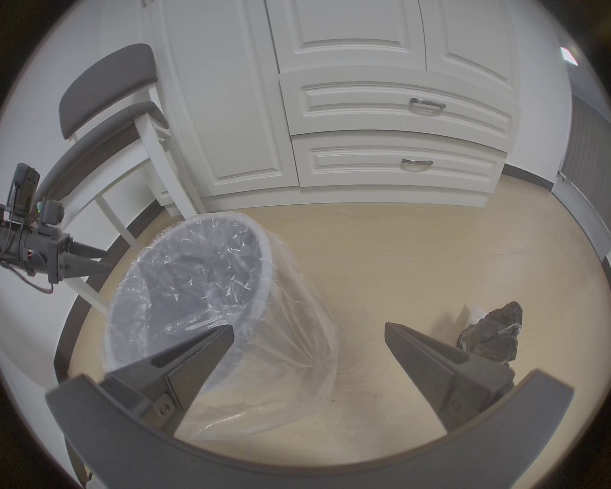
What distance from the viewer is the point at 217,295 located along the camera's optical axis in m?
0.255

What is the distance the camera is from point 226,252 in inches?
8.98

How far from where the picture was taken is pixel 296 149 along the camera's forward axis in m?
0.480

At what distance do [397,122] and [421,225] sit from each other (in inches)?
12.79

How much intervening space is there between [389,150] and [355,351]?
0.544 m

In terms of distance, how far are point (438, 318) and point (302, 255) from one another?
0.369 m

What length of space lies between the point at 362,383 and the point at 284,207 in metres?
0.608

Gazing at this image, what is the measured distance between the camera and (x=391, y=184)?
0.515 metres

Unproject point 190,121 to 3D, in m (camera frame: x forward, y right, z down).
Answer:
(0.416, -0.404, -0.429)

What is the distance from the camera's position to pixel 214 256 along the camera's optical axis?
232mm

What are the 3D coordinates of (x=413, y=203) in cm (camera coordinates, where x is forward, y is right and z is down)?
(56.1, 41.9, -16.0)

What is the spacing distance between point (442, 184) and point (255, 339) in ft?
2.302

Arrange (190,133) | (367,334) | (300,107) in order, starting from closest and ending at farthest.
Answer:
1. (367,334)
2. (300,107)
3. (190,133)

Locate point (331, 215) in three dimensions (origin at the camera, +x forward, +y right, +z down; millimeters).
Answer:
(575, 91, -106)

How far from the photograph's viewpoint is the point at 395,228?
0.483m

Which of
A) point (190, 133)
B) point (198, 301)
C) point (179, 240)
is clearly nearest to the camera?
point (179, 240)

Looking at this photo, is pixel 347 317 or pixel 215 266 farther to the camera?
pixel 347 317

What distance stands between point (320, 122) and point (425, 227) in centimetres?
46.0

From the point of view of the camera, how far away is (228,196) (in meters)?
0.658

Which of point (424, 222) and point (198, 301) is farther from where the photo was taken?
point (424, 222)

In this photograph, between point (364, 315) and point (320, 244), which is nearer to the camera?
point (364, 315)

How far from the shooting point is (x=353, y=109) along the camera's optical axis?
1.183 feet

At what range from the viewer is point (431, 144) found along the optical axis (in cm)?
38.5
